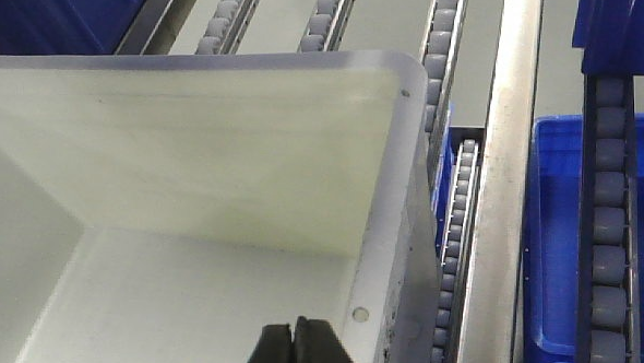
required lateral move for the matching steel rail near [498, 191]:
Right
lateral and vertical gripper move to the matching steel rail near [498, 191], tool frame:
Right: 0.171 m; down: 0.071 m
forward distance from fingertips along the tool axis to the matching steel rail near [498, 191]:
0.324 m
